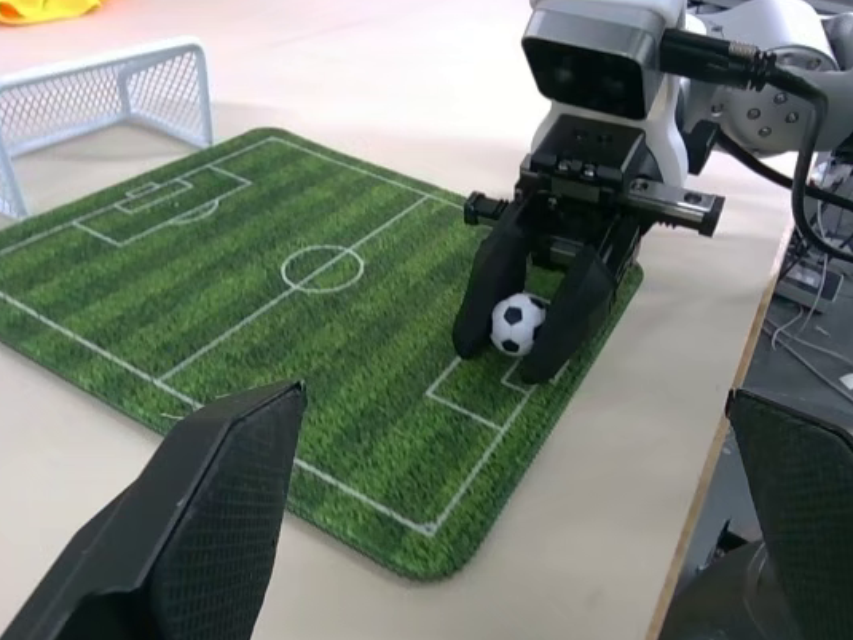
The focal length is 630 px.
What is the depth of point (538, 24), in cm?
20.1
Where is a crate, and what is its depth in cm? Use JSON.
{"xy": [152, 85], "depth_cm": 40.6}
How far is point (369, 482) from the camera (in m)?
0.185
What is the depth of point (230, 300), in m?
0.242
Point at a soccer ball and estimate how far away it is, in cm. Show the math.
Position in the image: (517, 316)
Edge pixels: (502, 350), (527, 295)
Size in the image = sqrt((527 - 502)**2 + (350 - 295)**2) = 60 px
Physical size ~ 2.2 cm
Depth = focal length * physical size / size in the image = 630 * 2.2 / 60 = 23.1 cm
